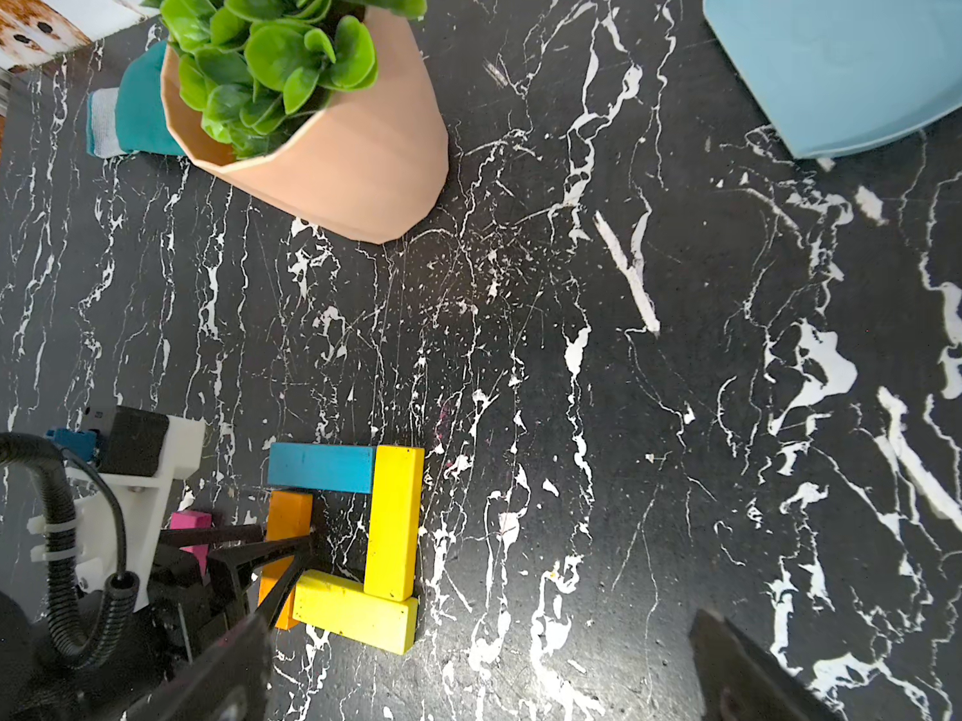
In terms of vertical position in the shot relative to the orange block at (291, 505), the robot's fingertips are further down.
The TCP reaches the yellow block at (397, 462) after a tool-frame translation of 6.0 centimeters to the left, 7.8 centimeters down and 17.2 centimeters forward.
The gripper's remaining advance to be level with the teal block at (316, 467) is 18.9 centimeters.
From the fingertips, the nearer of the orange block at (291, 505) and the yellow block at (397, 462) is the yellow block.
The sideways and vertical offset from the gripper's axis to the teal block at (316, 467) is 12.2 centimeters to the left and 9.5 centimeters down.
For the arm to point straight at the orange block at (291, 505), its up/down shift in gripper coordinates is 11.9 centimeters down.
